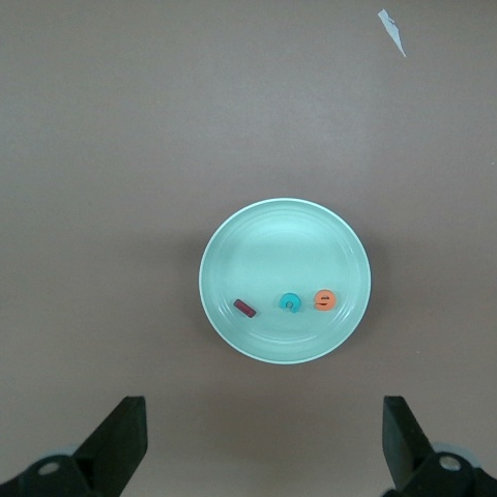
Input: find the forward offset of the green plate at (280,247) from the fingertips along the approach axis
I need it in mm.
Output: 315 millimetres along the approach axis.
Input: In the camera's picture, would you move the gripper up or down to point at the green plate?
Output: Up.
